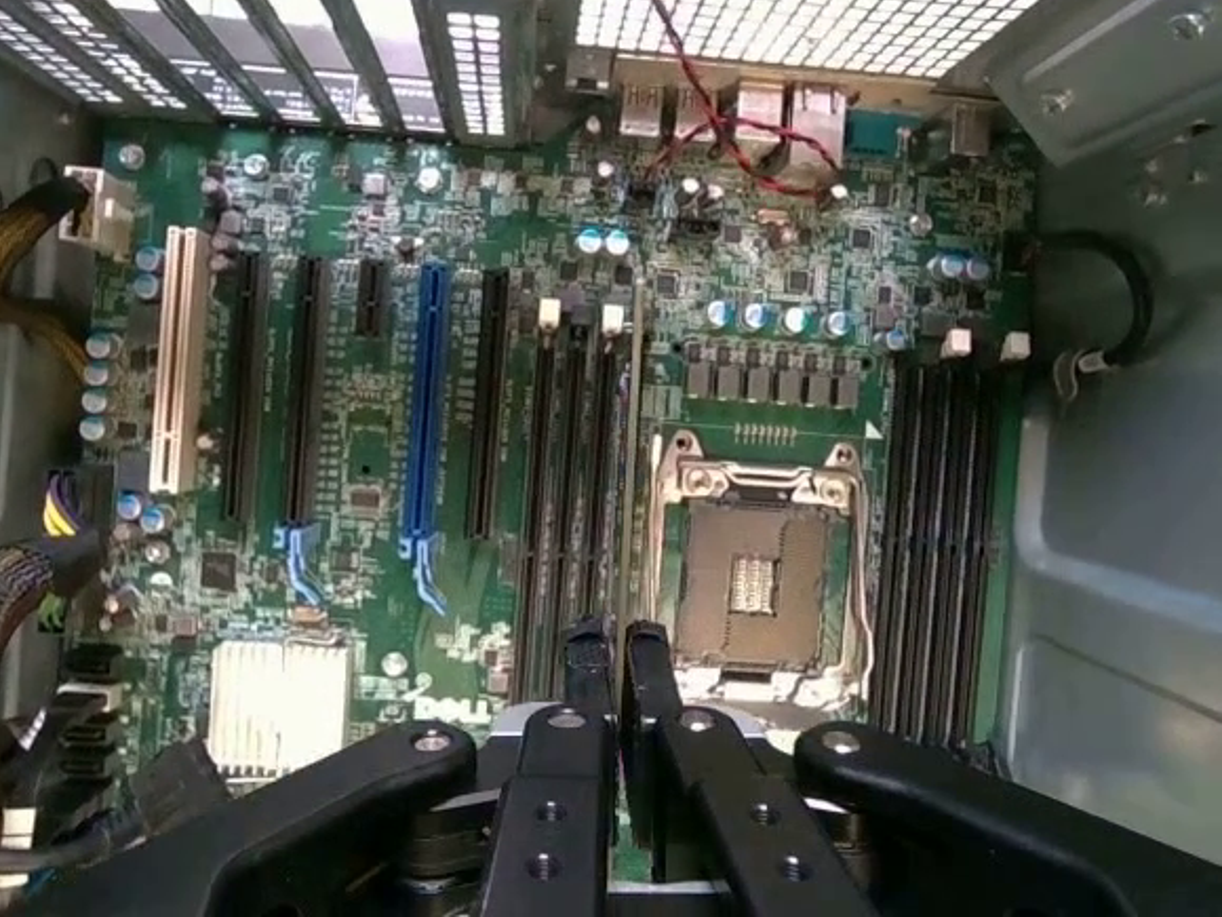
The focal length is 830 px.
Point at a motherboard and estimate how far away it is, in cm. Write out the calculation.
Location: (432, 405)
Edges: (86, 458), (1015, 439)
Apparent size = √((1015 − 86)² + (458 − 439)²) = 929 px
True size ≈ 31.8 cm
Distance = focal length × true size ÷ apparent size = 830 × 31.8 ÷ 929 = 28.4 cm
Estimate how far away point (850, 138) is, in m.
0.28
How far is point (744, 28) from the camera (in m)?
0.23
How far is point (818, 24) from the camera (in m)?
0.22
